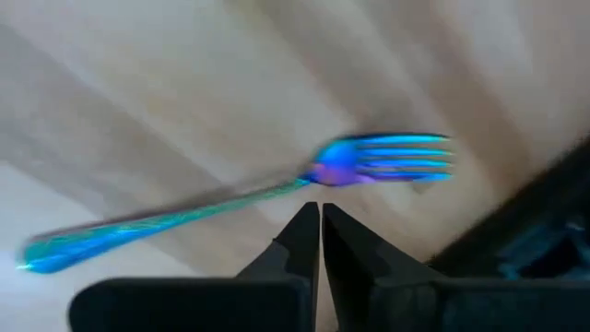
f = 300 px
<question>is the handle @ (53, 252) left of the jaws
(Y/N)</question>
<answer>Y</answer>
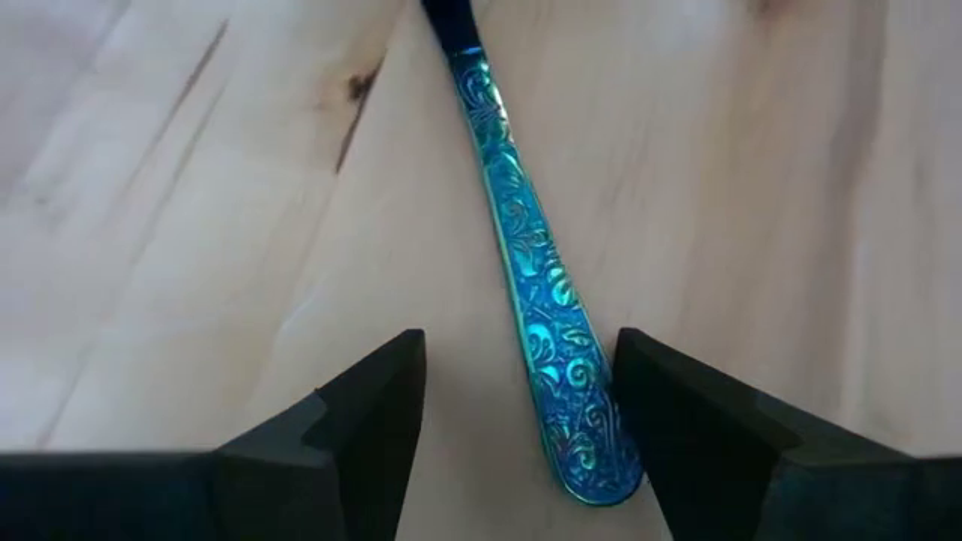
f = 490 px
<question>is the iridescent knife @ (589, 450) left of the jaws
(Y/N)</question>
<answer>N</answer>
